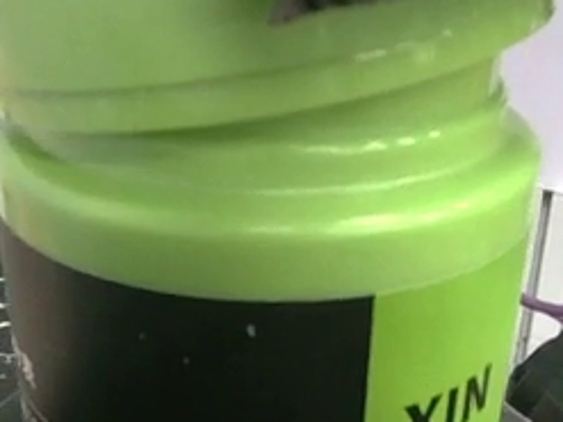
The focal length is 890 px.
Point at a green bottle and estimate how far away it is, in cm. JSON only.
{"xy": [263, 233], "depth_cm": 6.6}
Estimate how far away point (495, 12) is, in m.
0.07
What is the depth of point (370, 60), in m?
0.06
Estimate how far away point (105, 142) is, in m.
0.07
